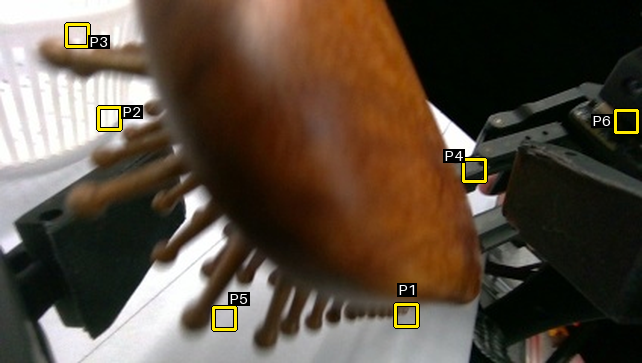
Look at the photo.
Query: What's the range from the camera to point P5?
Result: roughly 187 mm
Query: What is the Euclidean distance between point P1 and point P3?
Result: roughly 264 mm
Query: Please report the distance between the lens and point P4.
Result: roughly 158 mm
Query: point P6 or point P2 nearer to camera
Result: point P6
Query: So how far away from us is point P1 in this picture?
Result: roughly 255 mm
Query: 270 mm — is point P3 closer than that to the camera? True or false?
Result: true
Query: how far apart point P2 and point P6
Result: roughly 282 mm
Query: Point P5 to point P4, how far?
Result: roughly 156 mm
